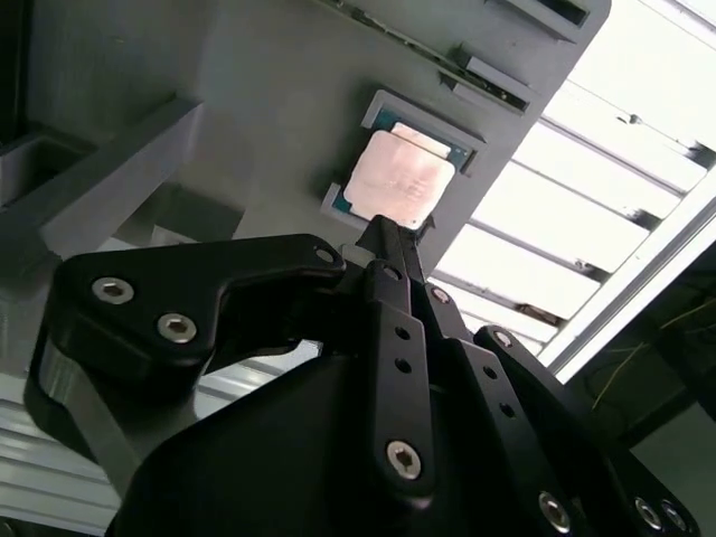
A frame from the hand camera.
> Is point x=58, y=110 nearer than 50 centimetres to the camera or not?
yes
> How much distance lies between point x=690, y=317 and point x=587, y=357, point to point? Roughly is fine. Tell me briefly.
Point x=690, y=317 and point x=587, y=357 are 133 centimetres apart.
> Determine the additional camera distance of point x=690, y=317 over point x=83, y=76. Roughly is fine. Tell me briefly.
The distance from the camera to point x=690, y=317 exceeds that to point x=83, y=76 by 112 centimetres.
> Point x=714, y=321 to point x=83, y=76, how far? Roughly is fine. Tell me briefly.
distance from point x=714, y=321 to point x=83, y=76 is roughly 167 centimetres
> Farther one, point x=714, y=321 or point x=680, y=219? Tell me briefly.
Checking point x=714, y=321 against point x=680, y=219, the farther from the camera turns out to be point x=714, y=321.
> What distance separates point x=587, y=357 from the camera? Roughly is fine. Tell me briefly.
Point x=587, y=357 appears at a camera distance of 30 centimetres.
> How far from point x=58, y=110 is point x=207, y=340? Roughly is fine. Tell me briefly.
A straight line from point x=207, y=340 to point x=58, y=110 would be 19 centimetres long.
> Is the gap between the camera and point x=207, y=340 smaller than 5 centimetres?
no
